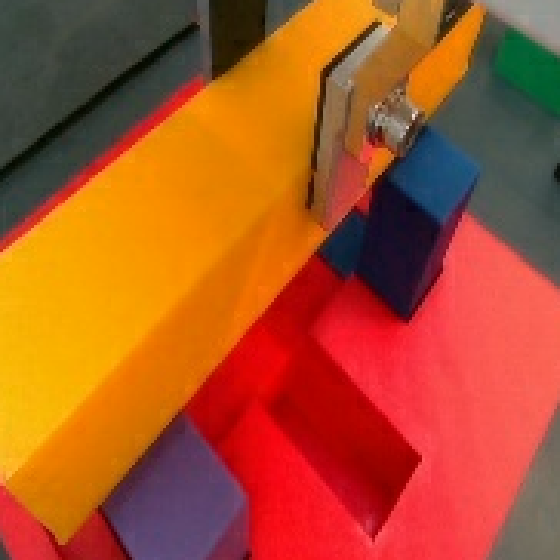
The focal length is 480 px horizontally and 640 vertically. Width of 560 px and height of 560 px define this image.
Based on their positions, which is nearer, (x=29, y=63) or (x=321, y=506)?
(x=321, y=506)

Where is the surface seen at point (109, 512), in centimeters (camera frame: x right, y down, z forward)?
(-4.8, 4.8, 13.4)

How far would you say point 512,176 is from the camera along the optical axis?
342mm

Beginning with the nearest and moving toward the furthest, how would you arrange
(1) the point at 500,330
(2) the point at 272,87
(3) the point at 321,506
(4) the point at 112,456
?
(4) the point at 112,456 < (2) the point at 272,87 < (3) the point at 321,506 < (1) the point at 500,330

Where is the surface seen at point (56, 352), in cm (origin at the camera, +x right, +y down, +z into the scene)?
(-4.6, 1.1, 9.7)

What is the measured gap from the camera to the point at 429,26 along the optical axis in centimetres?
10.2

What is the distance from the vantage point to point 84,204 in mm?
114

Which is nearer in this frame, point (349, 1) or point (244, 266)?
point (244, 266)

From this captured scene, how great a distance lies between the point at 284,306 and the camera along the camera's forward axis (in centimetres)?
23.8

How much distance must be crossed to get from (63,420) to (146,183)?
0.048 meters

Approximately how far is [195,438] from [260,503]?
5.7cm

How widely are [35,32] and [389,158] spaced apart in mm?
270

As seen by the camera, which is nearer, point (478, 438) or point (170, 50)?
point (478, 438)

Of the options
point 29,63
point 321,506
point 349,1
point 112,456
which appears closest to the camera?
point 112,456

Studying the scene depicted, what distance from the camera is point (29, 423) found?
0.090 metres

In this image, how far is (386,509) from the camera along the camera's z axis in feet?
0.769

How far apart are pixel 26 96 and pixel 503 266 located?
30.8 centimetres

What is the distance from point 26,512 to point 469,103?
35.1cm

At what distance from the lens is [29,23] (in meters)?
0.315

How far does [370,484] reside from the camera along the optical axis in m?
0.239

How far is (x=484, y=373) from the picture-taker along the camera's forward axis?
21.8 cm

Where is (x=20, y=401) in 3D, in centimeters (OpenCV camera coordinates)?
(-5.1, 1.8, 9.2)

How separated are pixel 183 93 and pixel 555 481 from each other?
254 millimetres
